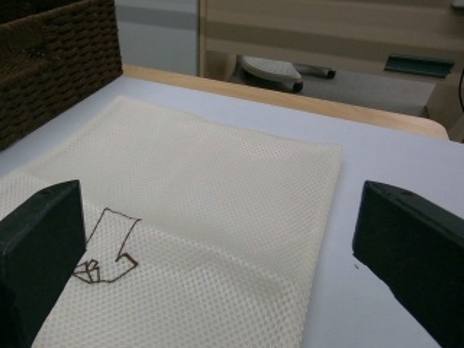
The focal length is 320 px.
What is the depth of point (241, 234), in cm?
25.2
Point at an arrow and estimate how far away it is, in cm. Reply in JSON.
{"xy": [109, 264], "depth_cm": 22.8}
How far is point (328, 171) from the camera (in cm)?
30.8
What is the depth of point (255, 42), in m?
1.38
